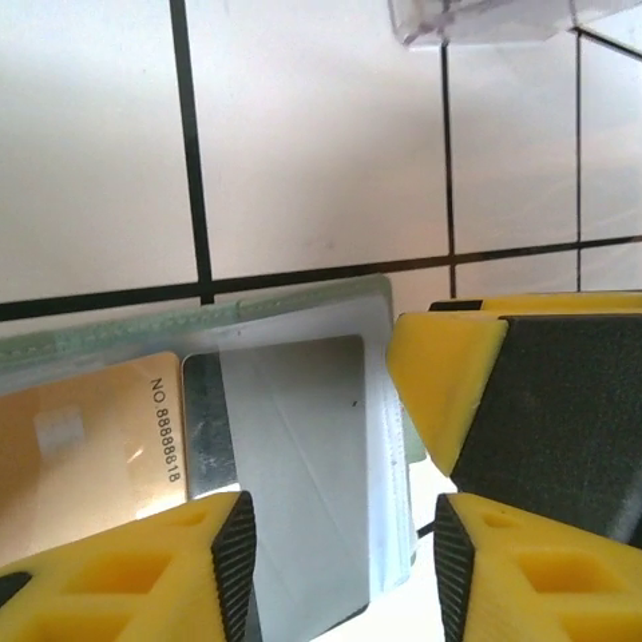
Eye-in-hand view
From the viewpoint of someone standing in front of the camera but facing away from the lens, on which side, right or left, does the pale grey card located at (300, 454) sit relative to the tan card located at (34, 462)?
Right
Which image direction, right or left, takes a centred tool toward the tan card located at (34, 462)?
Left
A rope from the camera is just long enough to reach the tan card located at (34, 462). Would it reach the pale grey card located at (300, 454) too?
No
